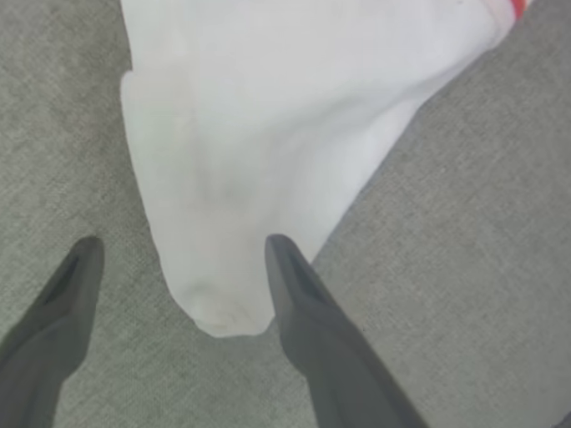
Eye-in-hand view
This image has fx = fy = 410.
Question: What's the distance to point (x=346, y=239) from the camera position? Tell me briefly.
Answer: About 140 millimetres.

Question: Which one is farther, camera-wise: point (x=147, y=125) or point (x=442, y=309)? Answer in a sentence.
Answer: I think point (x=442, y=309).

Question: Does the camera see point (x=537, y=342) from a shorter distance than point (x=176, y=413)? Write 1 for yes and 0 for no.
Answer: 0

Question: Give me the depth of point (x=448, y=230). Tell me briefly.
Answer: Depth: 151 millimetres.

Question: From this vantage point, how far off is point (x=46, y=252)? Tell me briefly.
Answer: Estimated at 115 millimetres.

